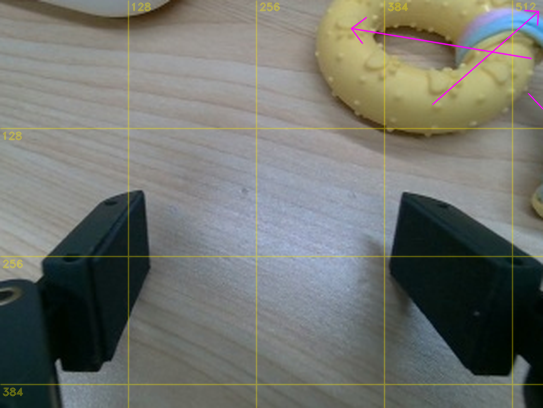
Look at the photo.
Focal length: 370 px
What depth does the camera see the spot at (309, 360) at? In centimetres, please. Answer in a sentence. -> It's 9.5 cm away.
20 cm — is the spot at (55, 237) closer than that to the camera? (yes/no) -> yes
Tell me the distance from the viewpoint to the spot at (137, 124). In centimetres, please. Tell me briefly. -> 12.4 cm or so.
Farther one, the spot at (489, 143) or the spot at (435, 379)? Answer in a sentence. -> The spot at (489, 143) is the farther one.
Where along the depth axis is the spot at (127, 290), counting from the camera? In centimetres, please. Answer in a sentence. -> The depth is 7.6 cm.
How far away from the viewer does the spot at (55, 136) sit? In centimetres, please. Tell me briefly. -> Estimated at 12.0 cm.
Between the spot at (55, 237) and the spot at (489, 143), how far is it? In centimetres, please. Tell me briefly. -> 14.1 cm or so.
